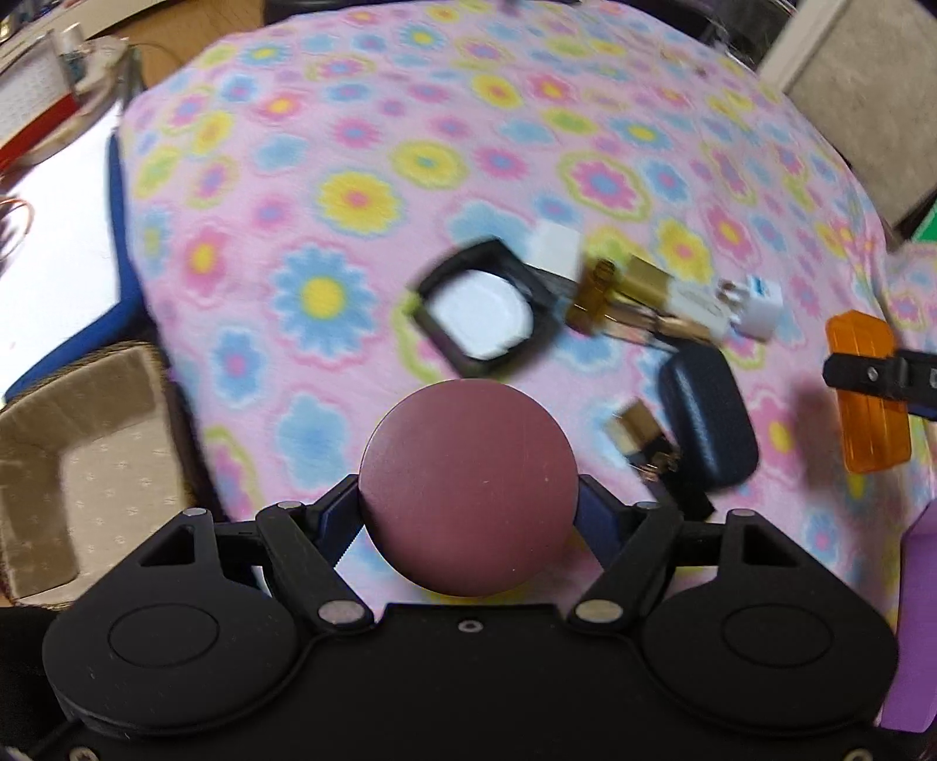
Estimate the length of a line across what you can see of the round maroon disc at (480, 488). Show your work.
Real span ≈ 6.8 cm
Edge pixels: (358, 488), (578, 488)
Span in pixels = 578 - 358 = 220 px
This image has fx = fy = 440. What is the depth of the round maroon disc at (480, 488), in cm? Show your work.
Distance = focal length · real span / span in pixels = 440 · 6.8 / 220 = 13.6 cm
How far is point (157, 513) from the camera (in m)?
0.303
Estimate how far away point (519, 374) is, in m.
0.239
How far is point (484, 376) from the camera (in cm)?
23.5
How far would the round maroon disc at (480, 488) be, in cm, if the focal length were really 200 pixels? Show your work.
Distance = focal length · real span / span in pixels = 200 · 6.8 / 220 = 6.2 cm
